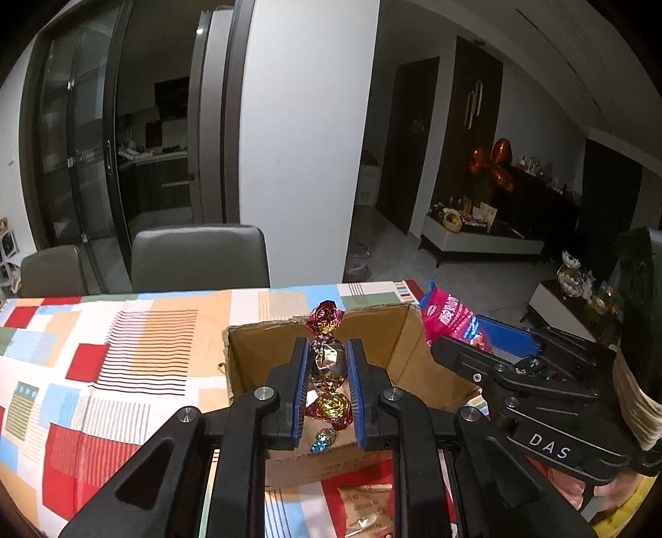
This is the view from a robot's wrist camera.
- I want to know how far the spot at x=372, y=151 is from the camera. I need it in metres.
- 3.193 m
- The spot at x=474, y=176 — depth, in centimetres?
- 210.3 cm
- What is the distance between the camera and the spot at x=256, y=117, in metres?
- 0.941 m
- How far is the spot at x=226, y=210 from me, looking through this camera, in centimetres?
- 116.7 cm
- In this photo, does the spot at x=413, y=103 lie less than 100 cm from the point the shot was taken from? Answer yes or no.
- no
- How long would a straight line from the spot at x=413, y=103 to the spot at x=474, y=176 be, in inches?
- 43.5 in
